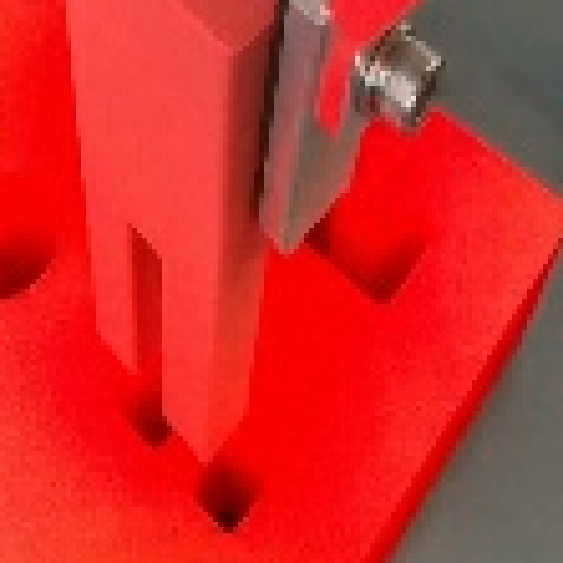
Q: Distance of the point at (88,332) from the lens? Measure in millimetres. Digits only.
A: 215
Q: I want to know how far the point at (63,453) is from the camera. Measure in millimetres. Digits only.
A: 200
Q: What's the camera depth reading for the point at (27,459)? Measure in millimetres. Digits only.
A: 198
Q: What's the z-distance of the point at (357,459) from the camera? Measure in millimetres. Digits only.
A: 204
